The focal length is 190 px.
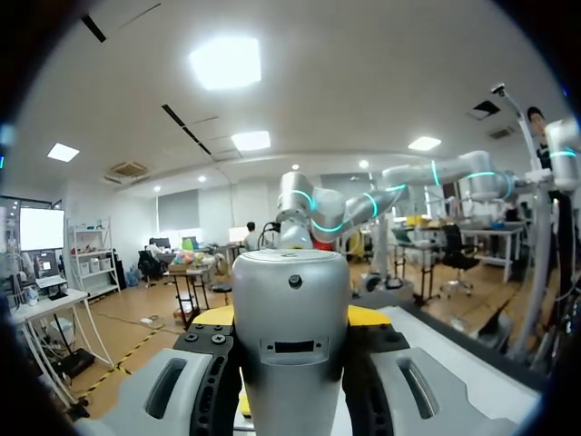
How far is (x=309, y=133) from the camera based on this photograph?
10.050 feet

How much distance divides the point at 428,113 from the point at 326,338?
3502mm

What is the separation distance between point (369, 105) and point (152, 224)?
598.1 centimetres

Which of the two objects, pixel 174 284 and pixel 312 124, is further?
pixel 174 284

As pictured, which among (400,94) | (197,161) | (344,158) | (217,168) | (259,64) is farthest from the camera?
(344,158)

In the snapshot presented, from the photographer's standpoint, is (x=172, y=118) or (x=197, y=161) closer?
(x=172, y=118)

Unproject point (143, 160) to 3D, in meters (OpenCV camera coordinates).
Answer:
(-2.829, -1.209, 2.627)

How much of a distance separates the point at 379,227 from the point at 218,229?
399.0 cm

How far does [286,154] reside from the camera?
12.548ft

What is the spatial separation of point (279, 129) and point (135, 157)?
8.744 ft

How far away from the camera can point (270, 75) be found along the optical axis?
5.051ft

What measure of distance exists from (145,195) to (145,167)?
1780mm

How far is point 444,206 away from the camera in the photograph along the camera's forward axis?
4143mm

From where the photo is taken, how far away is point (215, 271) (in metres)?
3.461

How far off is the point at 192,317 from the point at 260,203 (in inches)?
136.31

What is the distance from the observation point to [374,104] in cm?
214.1

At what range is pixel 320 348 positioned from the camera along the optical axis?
0.228 feet

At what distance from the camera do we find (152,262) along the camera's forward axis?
3.875m

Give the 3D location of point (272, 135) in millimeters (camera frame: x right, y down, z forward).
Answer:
(-376, -1510, 3005)

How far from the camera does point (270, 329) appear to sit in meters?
0.071

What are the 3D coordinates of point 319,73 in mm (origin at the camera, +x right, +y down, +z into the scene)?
(254, -1602, 1555)

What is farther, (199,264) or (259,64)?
(199,264)

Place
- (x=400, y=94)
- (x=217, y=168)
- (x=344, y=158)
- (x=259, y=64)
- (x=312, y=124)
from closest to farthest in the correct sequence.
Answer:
(x=259, y=64) → (x=400, y=94) → (x=312, y=124) → (x=217, y=168) → (x=344, y=158)
